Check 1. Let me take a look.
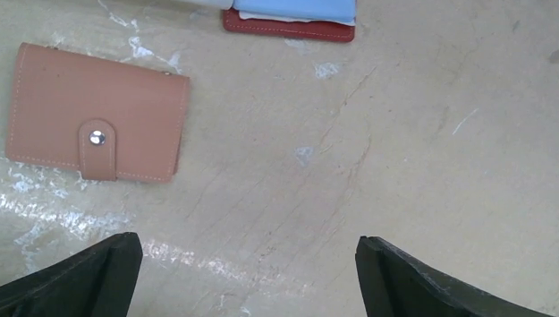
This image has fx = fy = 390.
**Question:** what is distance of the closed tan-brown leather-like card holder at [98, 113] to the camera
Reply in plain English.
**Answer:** The range from the camera to the closed tan-brown leather-like card holder at [98, 113] is 0.246m.

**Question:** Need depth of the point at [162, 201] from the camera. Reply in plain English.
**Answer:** The point at [162, 201] is at a depth of 0.292m.

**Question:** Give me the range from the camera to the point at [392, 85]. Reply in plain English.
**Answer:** Along the camera's viewing axis, the point at [392, 85] is 0.337m out.

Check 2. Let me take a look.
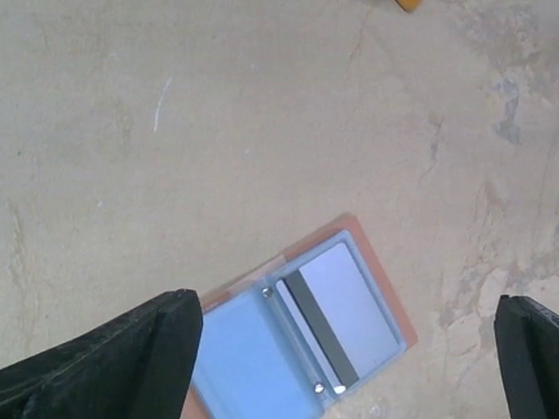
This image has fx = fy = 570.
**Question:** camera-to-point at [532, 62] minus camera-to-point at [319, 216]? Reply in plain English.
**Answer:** From the camera, the point at [532, 62] is more distant than the point at [319, 216] by 0.088m.

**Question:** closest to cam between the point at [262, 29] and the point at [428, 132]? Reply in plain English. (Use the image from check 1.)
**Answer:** Comparing the point at [262, 29] with the point at [428, 132], the nearer to the camera is the point at [262, 29].

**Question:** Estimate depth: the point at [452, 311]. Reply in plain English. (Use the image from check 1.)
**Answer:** Along the camera's viewing axis, the point at [452, 311] is 0.076m out.

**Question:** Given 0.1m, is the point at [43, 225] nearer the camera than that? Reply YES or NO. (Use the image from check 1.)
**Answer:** NO

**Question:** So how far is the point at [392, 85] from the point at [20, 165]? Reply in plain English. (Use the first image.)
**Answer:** The real-world distance between the point at [392, 85] and the point at [20, 165] is approximately 0.293m.

